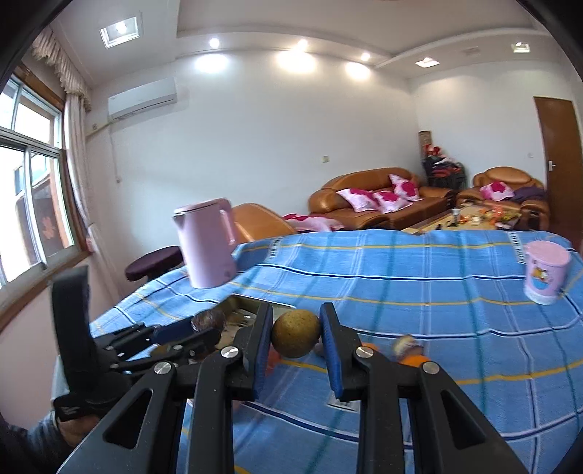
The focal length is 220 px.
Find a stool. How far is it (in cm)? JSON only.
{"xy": [155, 264], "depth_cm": 162.7}
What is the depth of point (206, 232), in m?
0.520
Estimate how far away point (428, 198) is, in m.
2.711
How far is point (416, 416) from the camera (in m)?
0.052
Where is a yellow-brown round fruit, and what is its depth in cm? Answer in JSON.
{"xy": [296, 330], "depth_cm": 10.4}
